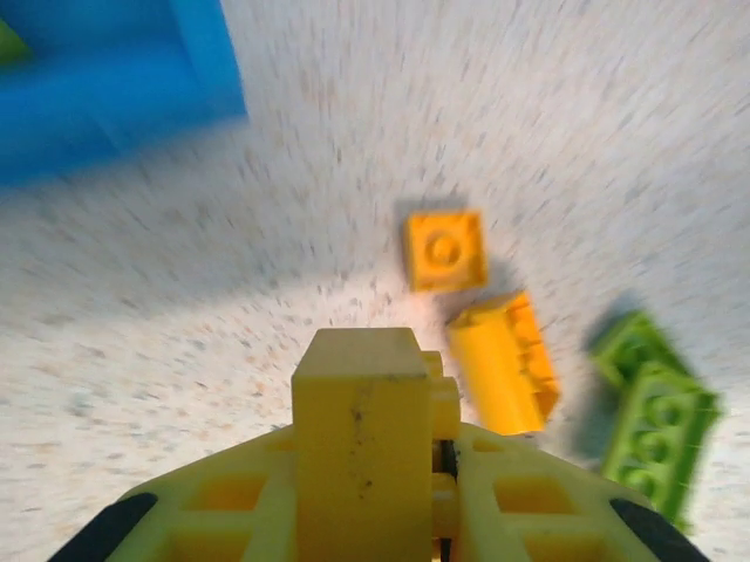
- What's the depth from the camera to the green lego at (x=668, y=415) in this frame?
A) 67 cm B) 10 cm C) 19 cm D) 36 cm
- C
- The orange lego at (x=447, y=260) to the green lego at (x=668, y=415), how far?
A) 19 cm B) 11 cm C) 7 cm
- B
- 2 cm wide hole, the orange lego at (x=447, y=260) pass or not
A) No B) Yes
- A
